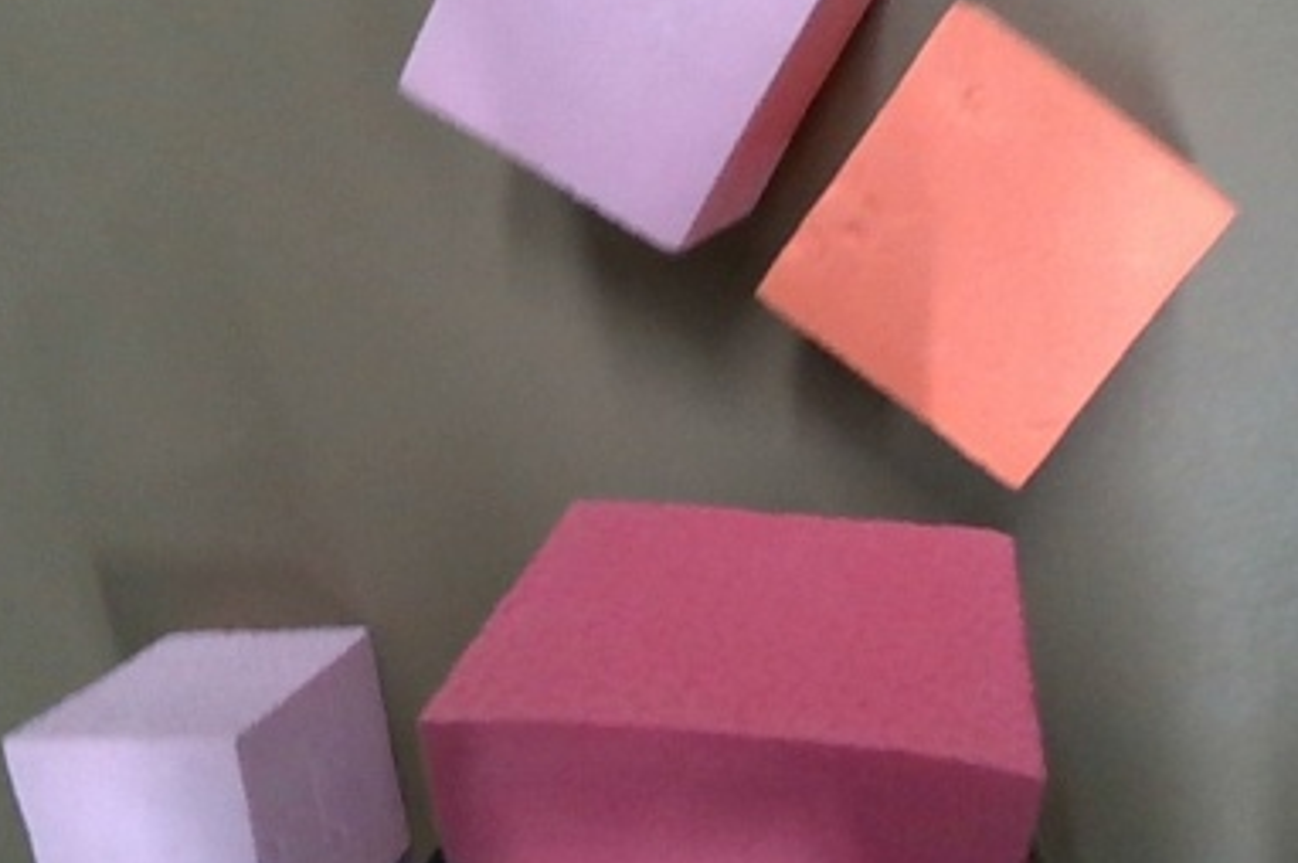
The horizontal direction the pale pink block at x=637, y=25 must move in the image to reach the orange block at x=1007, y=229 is right.
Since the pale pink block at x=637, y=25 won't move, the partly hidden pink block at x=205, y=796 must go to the right in the image to meet it.
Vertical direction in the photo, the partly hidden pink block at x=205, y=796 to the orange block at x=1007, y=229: up.
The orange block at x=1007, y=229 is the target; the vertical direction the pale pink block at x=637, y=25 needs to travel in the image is down.
